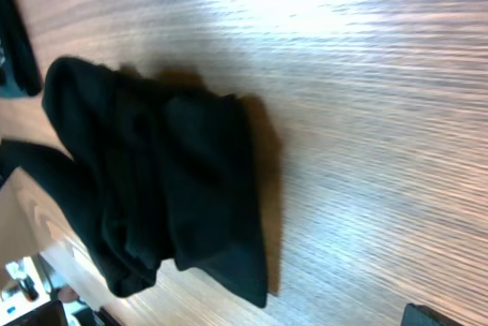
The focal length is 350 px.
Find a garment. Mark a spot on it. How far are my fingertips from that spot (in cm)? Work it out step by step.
Where the fingertips would meet: pixel (241, 319), depth ~ 9.5 cm
Garment: pixel (153, 188), depth ~ 23.0 cm
Ahead = object depth - fingertip depth = 23.0 - 9.5 = 13.5 cm
Right of the fingertips ~ -5.8 cm
Down from the fingertips ~ -3.7 cm
Straight-line distance = sqrt(ahead**2 + right**2 + down**2) = sqrt(13.5**2 + (-5.8)**2 + (-3.7)**2) = 15.2 cm
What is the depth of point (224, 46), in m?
0.211
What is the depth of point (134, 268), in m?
0.266
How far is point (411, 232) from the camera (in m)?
0.172
